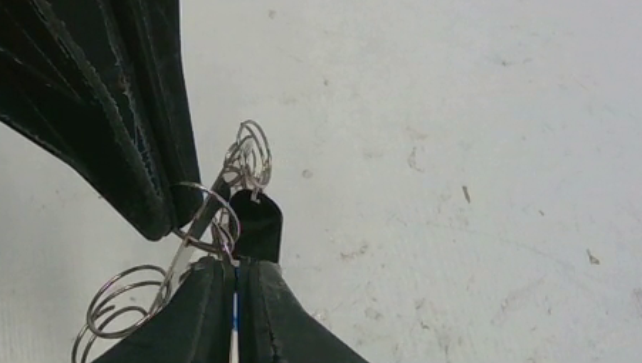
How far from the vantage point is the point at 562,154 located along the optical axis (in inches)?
18.42

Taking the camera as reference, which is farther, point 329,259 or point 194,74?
point 194,74

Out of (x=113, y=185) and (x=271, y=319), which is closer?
(x=271, y=319)

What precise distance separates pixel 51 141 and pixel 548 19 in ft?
1.56

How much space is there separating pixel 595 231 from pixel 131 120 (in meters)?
0.39

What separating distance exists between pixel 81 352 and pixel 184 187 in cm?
22.8

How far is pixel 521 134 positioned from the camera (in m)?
0.47

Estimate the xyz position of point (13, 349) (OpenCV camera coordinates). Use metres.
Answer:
(-0.169, 0.092, 0.319)

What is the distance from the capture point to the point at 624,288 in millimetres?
426

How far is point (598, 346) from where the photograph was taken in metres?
0.40

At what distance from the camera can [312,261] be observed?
38.4 cm

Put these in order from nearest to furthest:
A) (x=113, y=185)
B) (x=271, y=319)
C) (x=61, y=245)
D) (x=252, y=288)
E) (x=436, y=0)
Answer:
(x=271, y=319)
(x=252, y=288)
(x=113, y=185)
(x=61, y=245)
(x=436, y=0)

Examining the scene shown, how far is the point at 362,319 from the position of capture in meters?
0.37

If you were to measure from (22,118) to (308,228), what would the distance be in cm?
26.3

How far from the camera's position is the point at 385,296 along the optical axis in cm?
38.4

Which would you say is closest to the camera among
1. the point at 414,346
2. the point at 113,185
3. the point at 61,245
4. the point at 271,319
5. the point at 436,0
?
the point at 271,319

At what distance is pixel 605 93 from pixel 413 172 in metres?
0.18

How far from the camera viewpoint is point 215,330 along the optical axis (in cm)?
10.3

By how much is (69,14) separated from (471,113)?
0.39 metres

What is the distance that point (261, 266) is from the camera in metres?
0.13

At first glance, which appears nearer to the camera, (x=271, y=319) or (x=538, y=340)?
(x=271, y=319)

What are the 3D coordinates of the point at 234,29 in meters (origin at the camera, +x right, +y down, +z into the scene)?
(-0.065, -0.112, 0.454)

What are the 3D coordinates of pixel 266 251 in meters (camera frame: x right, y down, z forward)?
(-0.014, 0.017, 0.153)
